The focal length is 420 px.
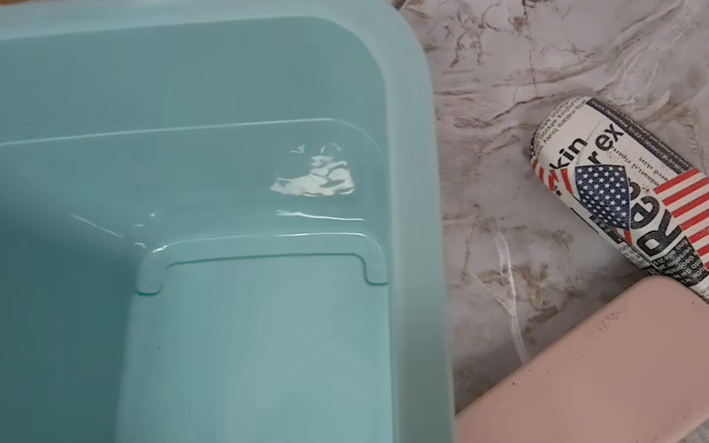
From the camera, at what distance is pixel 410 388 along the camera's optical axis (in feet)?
0.331

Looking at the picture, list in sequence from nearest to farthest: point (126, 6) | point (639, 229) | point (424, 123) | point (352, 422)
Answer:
1. point (424, 123)
2. point (126, 6)
3. point (639, 229)
4. point (352, 422)

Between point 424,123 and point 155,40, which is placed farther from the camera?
point 155,40

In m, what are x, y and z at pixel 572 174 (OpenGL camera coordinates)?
(0.130, 0.026, -0.240)

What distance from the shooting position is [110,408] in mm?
277

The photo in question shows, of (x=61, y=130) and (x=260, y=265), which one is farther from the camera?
(x=260, y=265)

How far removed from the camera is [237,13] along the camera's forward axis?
13.8 centimetres

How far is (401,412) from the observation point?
100 millimetres

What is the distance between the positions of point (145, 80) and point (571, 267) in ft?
0.807

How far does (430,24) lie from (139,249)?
10.28 inches

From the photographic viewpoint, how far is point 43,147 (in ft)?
0.676

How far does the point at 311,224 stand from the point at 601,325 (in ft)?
0.614

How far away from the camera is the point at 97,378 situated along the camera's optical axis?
27.1 cm

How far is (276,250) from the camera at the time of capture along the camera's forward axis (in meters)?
0.293

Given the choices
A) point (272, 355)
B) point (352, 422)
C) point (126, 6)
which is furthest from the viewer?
point (272, 355)

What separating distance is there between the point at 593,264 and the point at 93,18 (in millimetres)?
274

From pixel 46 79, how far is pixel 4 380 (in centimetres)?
14.6

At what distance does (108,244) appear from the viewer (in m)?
0.285

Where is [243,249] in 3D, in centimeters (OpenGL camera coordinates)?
(-7.6, -1.9, -29.8)

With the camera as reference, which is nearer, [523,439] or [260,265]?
[523,439]

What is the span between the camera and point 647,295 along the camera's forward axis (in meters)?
0.215

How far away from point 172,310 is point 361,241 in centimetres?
13.9

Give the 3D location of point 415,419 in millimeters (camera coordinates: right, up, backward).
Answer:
(15, -46, -99)
